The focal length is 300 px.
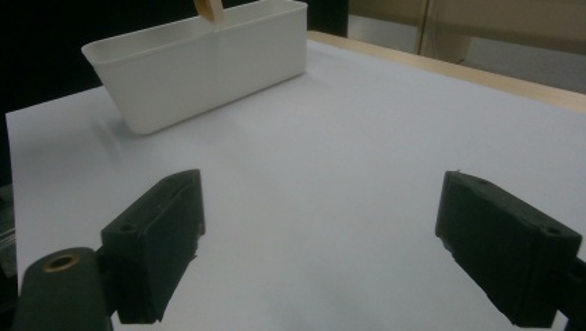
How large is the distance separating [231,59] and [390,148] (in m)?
0.218

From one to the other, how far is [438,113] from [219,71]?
264mm

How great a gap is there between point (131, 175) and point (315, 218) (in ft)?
0.638

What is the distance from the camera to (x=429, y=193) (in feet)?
0.817

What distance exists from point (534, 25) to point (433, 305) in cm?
164.7

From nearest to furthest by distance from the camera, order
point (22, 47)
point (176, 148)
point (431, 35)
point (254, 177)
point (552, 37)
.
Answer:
point (254, 177) < point (176, 148) < point (22, 47) < point (552, 37) < point (431, 35)

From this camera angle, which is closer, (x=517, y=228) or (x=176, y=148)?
(x=517, y=228)

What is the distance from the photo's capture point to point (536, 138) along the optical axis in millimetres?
291

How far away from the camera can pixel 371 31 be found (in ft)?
8.410

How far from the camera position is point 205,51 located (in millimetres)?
346

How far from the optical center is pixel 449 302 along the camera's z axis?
18.0 cm

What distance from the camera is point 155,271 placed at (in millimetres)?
66

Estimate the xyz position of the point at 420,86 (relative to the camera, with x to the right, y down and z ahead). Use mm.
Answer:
(170, -105, 397)

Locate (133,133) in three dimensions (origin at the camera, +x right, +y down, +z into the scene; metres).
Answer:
(-0.195, -0.040, 0.367)

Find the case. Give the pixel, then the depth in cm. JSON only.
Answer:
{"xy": [206, 69], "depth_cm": 35.7}

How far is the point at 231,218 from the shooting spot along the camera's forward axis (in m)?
0.248

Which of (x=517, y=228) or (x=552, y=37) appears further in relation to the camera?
(x=552, y=37)

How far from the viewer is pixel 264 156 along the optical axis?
309 millimetres
